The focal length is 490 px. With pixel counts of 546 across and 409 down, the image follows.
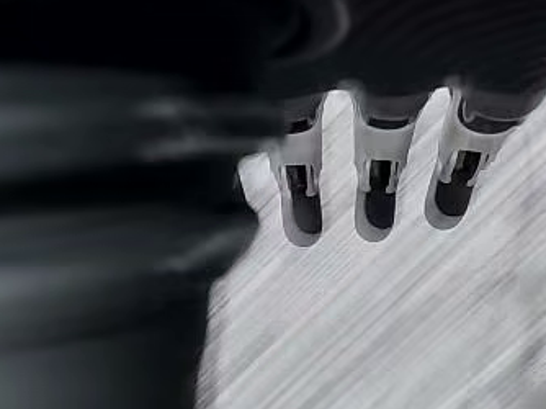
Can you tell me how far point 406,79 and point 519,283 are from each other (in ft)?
1.670

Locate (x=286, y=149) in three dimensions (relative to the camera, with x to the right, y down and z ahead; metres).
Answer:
(0.005, -0.017, 0.161)

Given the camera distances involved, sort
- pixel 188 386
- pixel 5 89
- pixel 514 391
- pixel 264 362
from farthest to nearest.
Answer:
pixel 264 362
pixel 514 391
pixel 188 386
pixel 5 89

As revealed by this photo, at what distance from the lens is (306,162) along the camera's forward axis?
194mm

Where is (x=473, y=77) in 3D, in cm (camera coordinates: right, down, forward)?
(2.7, -1.7, 6.5)

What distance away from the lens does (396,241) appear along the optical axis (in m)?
0.581

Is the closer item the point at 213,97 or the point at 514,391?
the point at 213,97

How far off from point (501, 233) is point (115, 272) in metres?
0.537

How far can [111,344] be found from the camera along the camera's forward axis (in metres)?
0.063

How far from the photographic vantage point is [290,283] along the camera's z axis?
63.8cm

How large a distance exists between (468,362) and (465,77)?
511mm

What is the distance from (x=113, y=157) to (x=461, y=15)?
39 millimetres

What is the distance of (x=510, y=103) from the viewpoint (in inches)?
3.19

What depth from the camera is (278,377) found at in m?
0.612

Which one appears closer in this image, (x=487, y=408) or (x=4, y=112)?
(x=4, y=112)

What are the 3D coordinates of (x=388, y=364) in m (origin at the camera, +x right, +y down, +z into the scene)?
(0.133, 0.186, 0.546)

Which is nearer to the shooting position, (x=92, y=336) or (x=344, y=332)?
(x=92, y=336)

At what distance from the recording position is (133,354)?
64mm

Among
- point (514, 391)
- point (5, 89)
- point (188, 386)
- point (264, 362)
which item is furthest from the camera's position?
point (264, 362)

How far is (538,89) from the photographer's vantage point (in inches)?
3.23

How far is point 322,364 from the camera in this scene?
587 mm

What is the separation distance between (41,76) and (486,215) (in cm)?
55.4

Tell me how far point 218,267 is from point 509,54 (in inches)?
1.81
